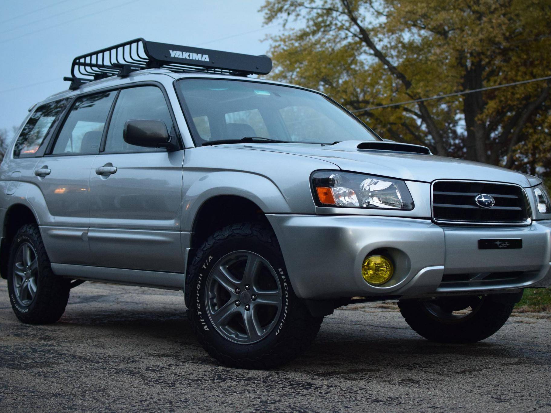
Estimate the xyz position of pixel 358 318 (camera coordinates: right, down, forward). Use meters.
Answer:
(0.76, 1.03, 6.65)

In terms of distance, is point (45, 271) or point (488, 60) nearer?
point (45, 271)

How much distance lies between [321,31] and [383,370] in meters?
28.9

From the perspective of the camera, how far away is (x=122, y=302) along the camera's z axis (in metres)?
8.35

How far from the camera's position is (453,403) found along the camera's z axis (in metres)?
3.34

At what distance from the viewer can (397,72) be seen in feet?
97.9

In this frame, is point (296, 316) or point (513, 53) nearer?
point (296, 316)

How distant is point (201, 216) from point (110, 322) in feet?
7.79

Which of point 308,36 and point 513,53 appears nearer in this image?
point 513,53

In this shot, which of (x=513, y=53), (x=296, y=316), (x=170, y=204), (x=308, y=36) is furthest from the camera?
(x=308, y=36)

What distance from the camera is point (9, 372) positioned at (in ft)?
13.6

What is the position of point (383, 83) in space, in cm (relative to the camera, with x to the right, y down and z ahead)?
(456, -523, 3075)

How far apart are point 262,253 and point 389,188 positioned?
2.60 feet

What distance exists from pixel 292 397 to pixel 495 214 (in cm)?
160

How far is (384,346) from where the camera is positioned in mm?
5038

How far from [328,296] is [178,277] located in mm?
1288

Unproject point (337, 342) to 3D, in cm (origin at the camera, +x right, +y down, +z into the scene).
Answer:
(44, 98, 524)

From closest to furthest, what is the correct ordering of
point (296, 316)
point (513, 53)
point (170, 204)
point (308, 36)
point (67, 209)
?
point (296, 316) → point (170, 204) → point (67, 209) → point (513, 53) → point (308, 36)

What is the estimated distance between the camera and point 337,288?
3752 millimetres

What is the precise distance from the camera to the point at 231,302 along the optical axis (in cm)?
425

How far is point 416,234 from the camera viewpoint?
374cm

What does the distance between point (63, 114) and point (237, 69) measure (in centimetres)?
158

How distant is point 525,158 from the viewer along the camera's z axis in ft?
103
